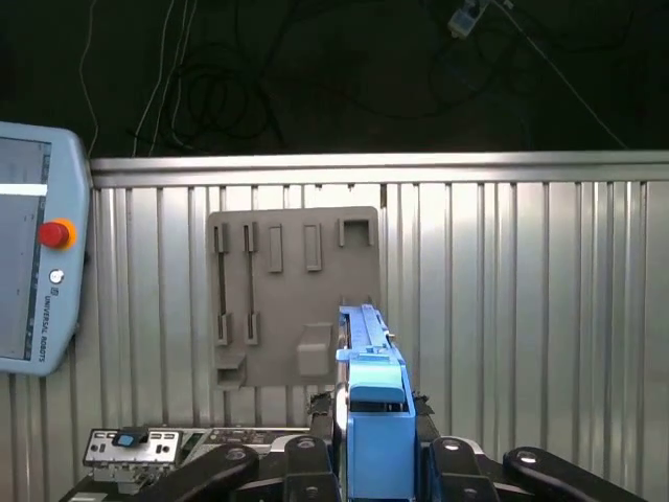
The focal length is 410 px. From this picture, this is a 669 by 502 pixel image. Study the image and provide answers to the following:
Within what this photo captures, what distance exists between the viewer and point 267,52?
1313 mm

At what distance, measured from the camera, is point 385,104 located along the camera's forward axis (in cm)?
130.8

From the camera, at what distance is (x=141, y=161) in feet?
1.676

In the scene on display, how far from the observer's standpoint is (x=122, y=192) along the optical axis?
1.682 ft

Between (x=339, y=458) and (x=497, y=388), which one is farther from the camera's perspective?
(x=497, y=388)

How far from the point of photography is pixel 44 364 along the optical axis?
0.485 m

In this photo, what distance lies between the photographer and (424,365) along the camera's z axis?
1.677ft

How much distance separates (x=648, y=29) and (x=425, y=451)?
1692 mm

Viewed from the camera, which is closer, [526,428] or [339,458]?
[339,458]

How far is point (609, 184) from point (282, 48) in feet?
3.640

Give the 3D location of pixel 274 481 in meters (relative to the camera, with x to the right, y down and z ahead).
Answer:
(-0.015, 0.055, 0.101)

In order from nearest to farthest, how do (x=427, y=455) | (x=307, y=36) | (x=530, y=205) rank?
(x=427, y=455)
(x=530, y=205)
(x=307, y=36)

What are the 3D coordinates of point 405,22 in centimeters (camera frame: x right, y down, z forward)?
(22.3, -73.4, 129.0)

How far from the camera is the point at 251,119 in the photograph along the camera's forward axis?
52.26 inches

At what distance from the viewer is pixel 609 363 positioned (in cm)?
50.6

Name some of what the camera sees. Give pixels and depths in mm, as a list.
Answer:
- grey slotted fixture plate [283, 303]: 505 mm
- disk [371, 366]: 140 mm
- ribbed metal bench [523, 315]: 507 mm
- teach pendant [31, 263]: 483 mm

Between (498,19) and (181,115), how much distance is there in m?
1.053

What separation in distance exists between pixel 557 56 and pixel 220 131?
109.8cm
